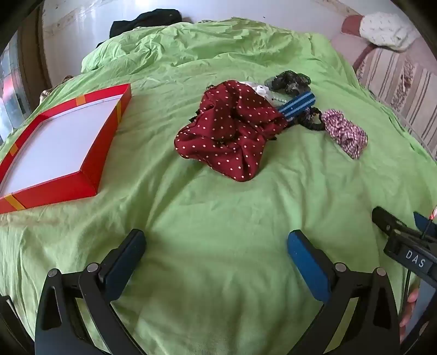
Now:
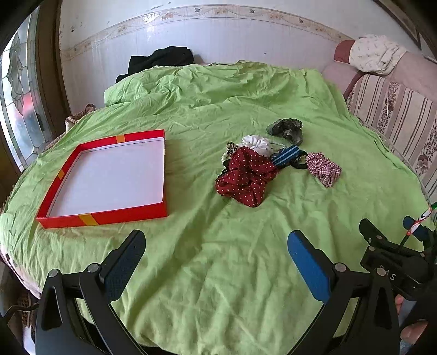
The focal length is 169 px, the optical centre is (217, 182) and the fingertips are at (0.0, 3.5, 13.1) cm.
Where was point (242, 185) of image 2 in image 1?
[222, 139]
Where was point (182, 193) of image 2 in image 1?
[128, 156]
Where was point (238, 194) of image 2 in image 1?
[215, 157]
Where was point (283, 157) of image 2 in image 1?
[291, 108]
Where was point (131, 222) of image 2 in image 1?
[52, 205]
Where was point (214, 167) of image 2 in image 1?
[184, 121]
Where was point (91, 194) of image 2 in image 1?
[32, 168]
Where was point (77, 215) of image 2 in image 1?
[4, 196]
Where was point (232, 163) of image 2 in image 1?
[204, 100]
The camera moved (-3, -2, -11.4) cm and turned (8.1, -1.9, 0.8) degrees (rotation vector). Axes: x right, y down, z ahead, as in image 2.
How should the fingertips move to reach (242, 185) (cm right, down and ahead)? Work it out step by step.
In image 1: (222, 139)
Lens distortion: small
Without the rotation = (222, 139) rotated by (-8.1, 1.9, -0.8) degrees = (227, 164)
Disparity in y = 164 - 185 = -21 px
Pixels from centre = 164 - 182 = -18 px
Depth = (focal length * move down - pixels from centre * move ahead) / disparity = (169 * (-2) - (-18) * (-11.4)) / (-21) = (-338 - 205.2) / (-21) = -543.2 / (-21) = 25.9 cm
Right of the camera = (x - centre x) * depth / focal length = (242 - 217) * 25.9 / 169 = 3.8 cm
Down from the camera = (y - centre y) * depth / focal length = (185 - 182) * 25.9 / 169 = 0.5 cm
Offset = (right, down, depth) - fingertips = (3.8, 0.5, 25.9) - (0.0, 3.5, 13.1) = (3.8, -3.0, 12.8) cm
Between the fingers? no
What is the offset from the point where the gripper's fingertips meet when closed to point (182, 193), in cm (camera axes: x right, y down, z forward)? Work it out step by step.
In image 1: (128, 156)
Lens distortion: too large to triangulate
Depth: about 27.4 cm
Right of the camera: about -5.8 cm
Down from the camera: about 1.7 cm
Offset = (right, down, depth) - fingertips = (-5.8, 1.7, 27.4) - (0.0, 3.5, 13.1) = (-5.8, -1.8, 14.3) cm
Between the fingers? no
